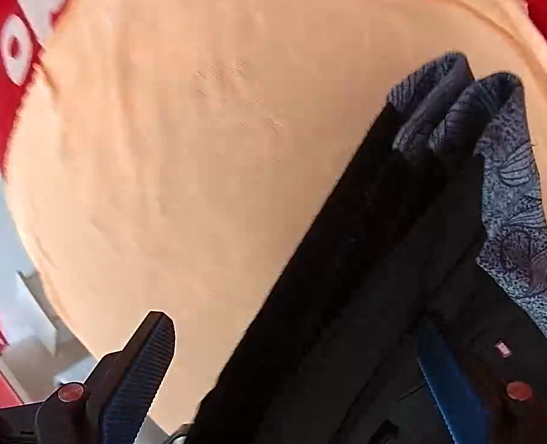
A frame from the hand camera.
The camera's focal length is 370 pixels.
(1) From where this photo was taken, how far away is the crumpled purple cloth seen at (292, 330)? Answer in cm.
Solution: crumpled purple cloth not found
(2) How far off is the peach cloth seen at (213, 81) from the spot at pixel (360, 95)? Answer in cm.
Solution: 9.5
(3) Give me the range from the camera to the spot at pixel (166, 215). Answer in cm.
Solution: 25.6
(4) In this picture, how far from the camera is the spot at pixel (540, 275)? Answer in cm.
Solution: 14.8
